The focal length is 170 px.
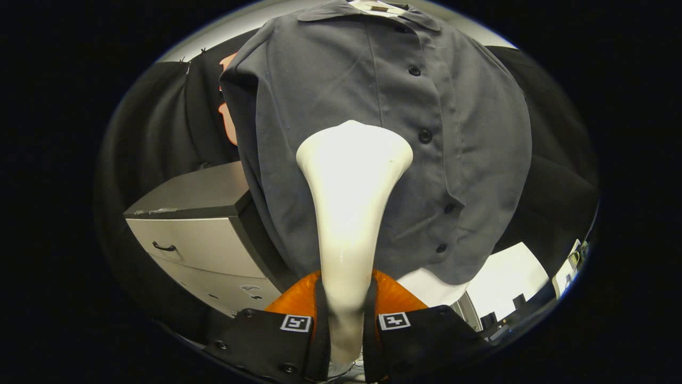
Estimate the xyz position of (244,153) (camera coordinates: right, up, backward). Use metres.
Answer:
(-0.119, 0.061, -0.173)

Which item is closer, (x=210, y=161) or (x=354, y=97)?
(x=354, y=97)

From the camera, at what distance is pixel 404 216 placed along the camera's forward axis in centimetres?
20.1

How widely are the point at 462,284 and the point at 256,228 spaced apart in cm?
42.5

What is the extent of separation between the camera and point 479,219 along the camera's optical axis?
0.205 meters

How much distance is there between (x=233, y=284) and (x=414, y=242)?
35.5 cm

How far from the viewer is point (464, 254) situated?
0.227 m

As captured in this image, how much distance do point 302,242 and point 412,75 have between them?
254 mm

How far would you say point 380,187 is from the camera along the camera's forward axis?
0.122 metres

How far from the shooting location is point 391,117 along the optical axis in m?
0.159

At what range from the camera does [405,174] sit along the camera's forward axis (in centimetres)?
18.3

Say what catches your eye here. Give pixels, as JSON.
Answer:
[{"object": "small dark curved handle", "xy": [163, 247]}]

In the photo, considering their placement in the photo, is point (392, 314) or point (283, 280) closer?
point (392, 314)

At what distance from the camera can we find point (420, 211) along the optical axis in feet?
0.645

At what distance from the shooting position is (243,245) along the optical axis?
0.194 meters

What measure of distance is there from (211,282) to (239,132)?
0.390 meters

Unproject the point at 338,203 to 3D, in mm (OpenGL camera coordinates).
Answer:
(-5, -3, -118)

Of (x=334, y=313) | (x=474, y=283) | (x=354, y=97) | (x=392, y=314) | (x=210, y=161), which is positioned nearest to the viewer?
(x=392, y=314)
